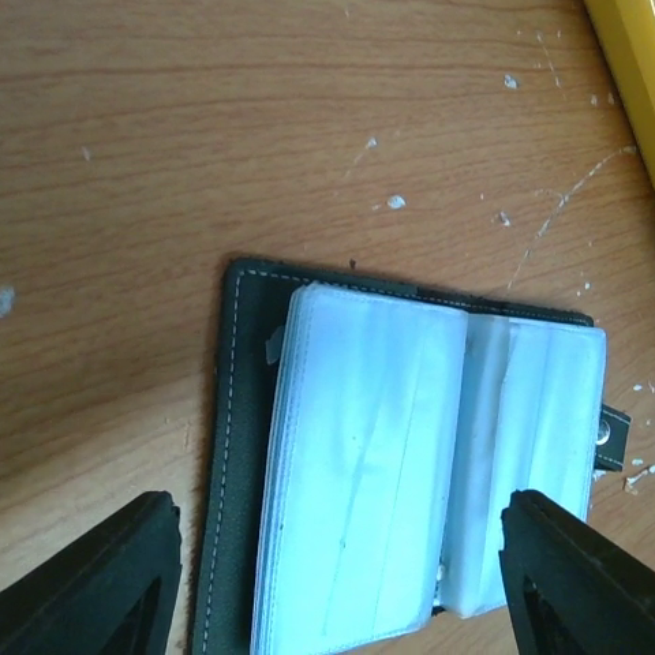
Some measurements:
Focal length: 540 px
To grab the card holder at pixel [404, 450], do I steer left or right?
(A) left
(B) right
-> (B)
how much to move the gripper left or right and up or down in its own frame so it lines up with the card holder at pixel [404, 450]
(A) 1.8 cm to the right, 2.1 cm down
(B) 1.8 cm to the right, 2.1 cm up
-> (A)
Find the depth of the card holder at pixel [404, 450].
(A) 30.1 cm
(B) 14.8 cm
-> (B)
